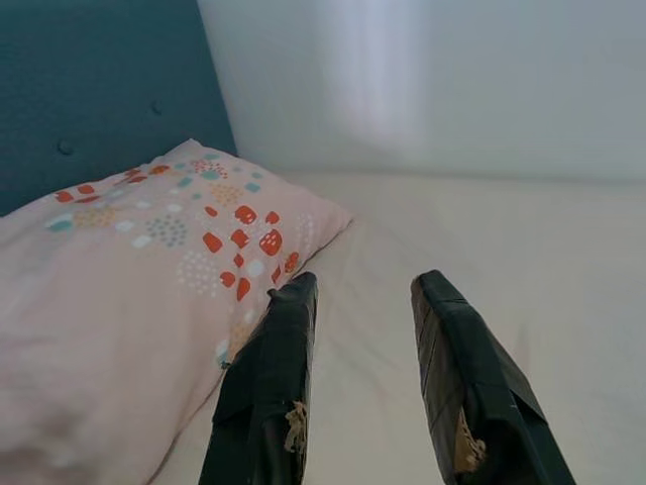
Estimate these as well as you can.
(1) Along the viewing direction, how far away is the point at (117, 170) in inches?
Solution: Approximately 28.4 in.
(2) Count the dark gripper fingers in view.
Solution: Two
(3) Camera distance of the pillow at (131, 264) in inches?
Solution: Approximately 19.5 in.
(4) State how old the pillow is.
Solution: Can't tell from the photo
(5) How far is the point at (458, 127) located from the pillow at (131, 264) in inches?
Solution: Approximately 26.2 in.
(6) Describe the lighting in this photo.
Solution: Rather dim and soft
